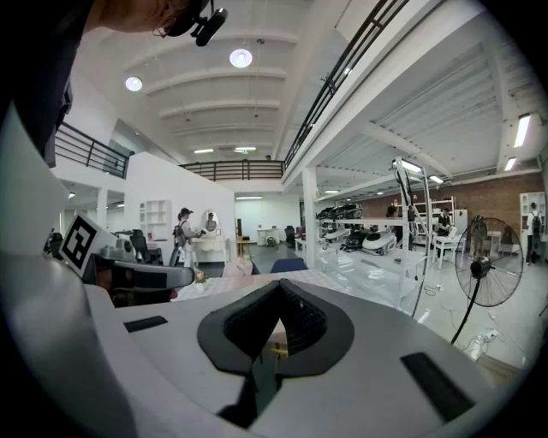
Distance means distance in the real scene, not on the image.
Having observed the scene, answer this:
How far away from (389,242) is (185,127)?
861.2 cm

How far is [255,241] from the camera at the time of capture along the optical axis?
6.003m

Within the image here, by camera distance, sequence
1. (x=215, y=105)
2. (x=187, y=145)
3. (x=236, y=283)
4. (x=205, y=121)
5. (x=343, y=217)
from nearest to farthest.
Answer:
1. (x=236, y=283)
2. (x=343, y=217)
3. (x=215, y=105)
4. (x=205, y=121)
5. (x=187, y=145)

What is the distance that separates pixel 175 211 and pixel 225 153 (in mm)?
6076

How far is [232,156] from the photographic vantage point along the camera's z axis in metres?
7.725

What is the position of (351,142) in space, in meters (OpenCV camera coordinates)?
(1.381, -1.466, 2.115)

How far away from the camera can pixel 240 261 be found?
117.9 cm

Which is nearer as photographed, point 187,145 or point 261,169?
point 261,169

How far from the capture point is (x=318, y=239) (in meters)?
2.755

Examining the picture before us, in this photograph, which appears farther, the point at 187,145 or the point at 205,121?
the point at 187,145

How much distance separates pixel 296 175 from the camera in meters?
3.465

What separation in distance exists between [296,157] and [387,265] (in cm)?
292.4

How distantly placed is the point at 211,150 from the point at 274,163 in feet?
15.168

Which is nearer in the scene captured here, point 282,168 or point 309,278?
point 309,278

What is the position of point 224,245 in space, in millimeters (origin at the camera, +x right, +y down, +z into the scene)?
(-1379, 700, 3043)

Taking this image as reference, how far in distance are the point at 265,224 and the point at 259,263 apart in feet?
9.304

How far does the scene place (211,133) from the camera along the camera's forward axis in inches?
232.86

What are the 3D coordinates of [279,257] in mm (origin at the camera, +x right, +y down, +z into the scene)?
(-17, 1267, 3987)

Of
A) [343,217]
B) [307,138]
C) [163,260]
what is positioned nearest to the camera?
[343,217]

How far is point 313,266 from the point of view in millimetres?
2748

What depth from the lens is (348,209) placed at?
1.904m

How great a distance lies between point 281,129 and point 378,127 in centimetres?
465.0

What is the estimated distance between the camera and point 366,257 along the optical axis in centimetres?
130.3
